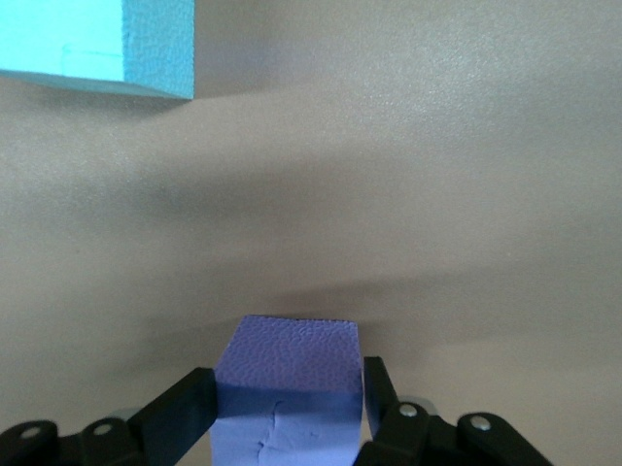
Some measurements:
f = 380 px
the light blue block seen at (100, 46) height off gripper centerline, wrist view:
122 millimeters up
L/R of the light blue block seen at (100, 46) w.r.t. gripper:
left
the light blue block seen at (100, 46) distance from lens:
112 millimeters
